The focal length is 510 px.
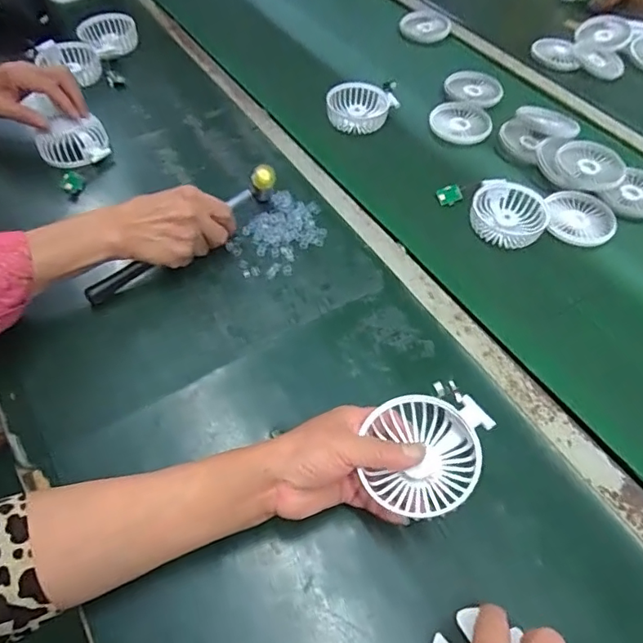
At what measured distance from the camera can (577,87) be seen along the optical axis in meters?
0.819

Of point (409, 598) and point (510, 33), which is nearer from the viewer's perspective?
point (409, 598)

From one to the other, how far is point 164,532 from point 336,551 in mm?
137

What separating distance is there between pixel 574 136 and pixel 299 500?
620 mm

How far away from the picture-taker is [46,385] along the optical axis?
1.577ft

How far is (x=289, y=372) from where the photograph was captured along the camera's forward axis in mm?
502

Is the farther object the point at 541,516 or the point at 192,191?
the point at 192,191

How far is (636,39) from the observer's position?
84.6 cm

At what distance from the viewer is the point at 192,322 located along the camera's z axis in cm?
52.1

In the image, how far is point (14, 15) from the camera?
0.768 meters

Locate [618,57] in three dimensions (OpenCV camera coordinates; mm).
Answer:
(485, -432, 835)

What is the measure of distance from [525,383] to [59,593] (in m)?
0.433

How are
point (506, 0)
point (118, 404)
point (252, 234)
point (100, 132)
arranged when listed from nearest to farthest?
point (118, 404)
point (252, 234)
point (100, 132)
point (506, 0)

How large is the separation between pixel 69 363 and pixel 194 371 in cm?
12.2

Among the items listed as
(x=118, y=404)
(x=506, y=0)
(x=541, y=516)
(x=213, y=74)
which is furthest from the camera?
(x=506, y=0)

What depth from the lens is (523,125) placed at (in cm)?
71.7

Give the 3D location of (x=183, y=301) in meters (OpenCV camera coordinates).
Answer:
(-0.148, -0.022, 0.540)

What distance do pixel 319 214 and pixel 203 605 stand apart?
424 millimetres

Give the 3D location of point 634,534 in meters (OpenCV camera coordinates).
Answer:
(0.256, 0.175, 0.421)

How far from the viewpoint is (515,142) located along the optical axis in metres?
0.721

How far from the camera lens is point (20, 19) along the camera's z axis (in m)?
0.781

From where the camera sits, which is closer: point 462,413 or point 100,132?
point 462,413

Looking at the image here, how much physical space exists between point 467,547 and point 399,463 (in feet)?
0.356
